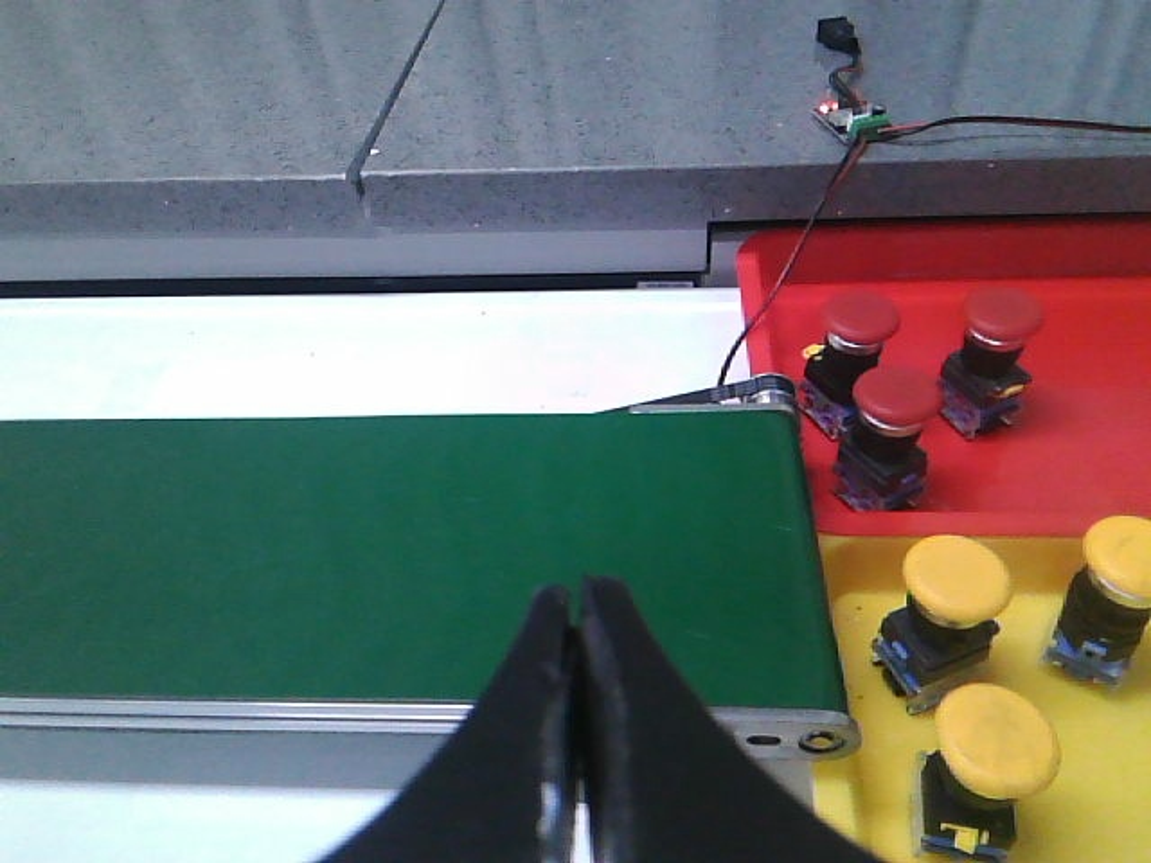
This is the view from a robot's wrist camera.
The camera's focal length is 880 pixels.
How much distance lies between the yellow button seen at (997, 741) and the red cap seen at (860, 315), point to point? A rough figure will do.
9in
